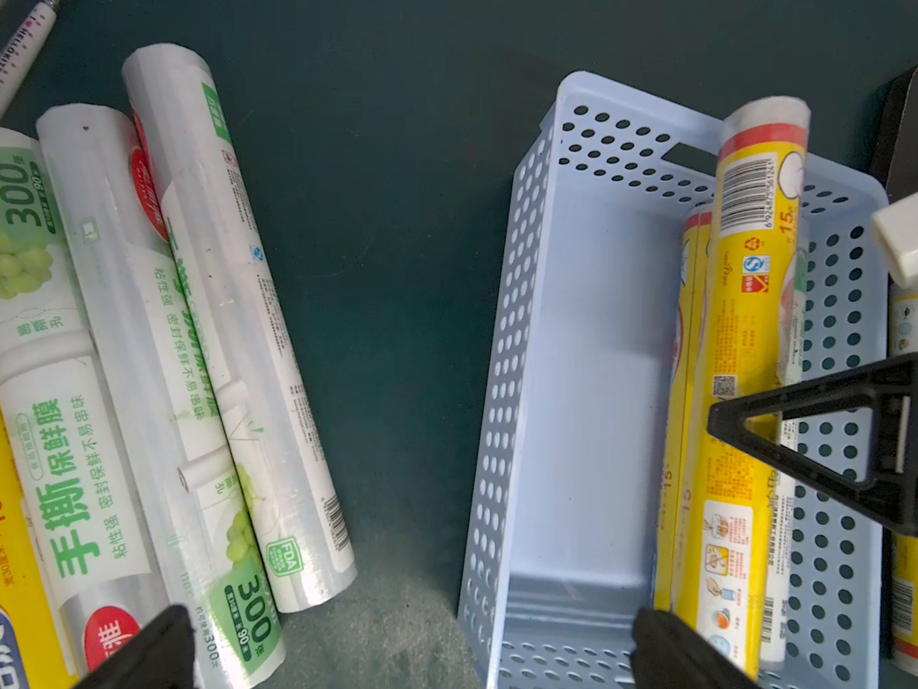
Counting pixel rows from the top of the image, which of the yellow roll near (x=766, y=129) or the white roll near (x=299, y=519) has the lower row index? The yellow roll.
Suppose the wrist-camera picture is spun 180 degrees. Of the yellow roll near (x=766, y=129) or the white roll near (x=299, y=519), which ends up closer to the image's bottom? The yellow roll.
Starting at the middle of the photo, does the path to the white roll near (x=299, y=519) head towards or away from the right border? Away from.
Would a small rightward shift of the gripper, as seen by the wrist camera, take it away from or toward the yellow roll near (x=766, y=129)? Toward.
Measuring horizontal pixel position from the image's left edge, is the yellow roll near (x=766, y=129) nearer to that edge than the white roll near (x=299, y=519)? No.
